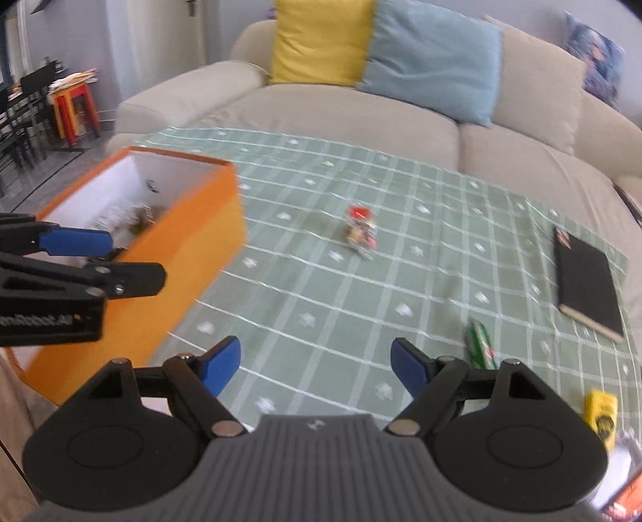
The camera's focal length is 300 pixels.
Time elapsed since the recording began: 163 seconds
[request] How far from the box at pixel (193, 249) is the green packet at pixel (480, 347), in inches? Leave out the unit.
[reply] 12.2
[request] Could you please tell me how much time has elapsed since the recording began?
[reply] 163 seconds
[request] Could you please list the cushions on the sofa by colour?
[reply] Yellow, light blue, beige, and a patterned blue one
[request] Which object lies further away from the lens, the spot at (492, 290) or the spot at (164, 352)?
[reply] spot at (492, 290)
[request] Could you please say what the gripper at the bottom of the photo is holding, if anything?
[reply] Nothing
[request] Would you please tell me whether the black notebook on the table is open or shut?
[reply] The black notebook is shut.
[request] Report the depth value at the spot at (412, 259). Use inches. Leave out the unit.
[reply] 14.7
